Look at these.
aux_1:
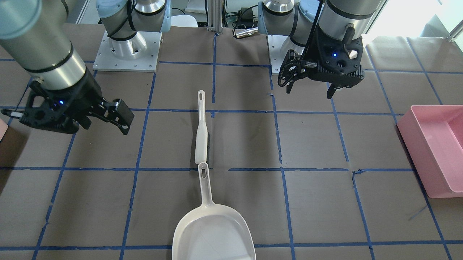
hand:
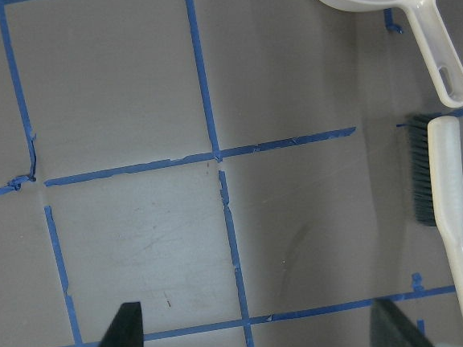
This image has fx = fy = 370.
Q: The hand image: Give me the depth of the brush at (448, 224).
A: 18.3 in.
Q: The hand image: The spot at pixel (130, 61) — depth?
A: 18.9 in.
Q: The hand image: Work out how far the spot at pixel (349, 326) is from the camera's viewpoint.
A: 20.7 in.
